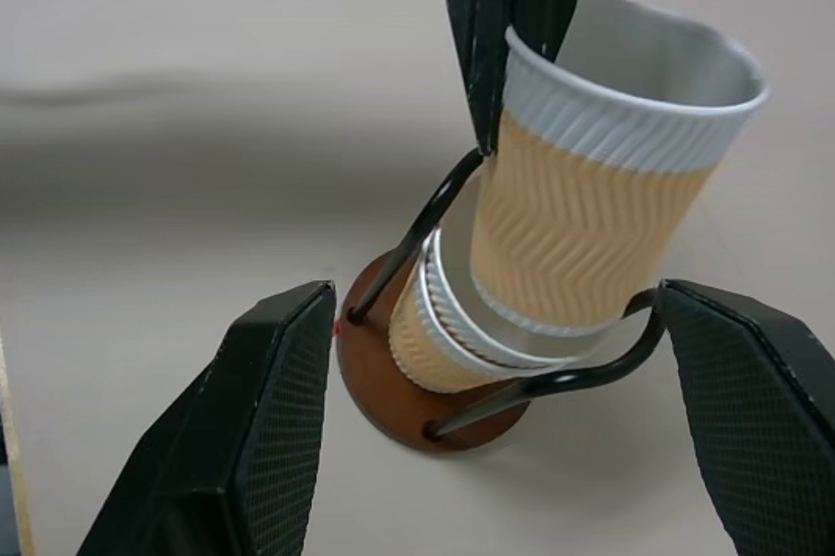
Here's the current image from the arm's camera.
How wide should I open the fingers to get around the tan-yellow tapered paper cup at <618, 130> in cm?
The tan-yellow tapered paper cup at <618, 130>: about 5.6 cm.
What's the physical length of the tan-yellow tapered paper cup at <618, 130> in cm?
That's around 10.2 cm.
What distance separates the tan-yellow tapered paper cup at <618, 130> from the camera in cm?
14.2 cm from the camera.
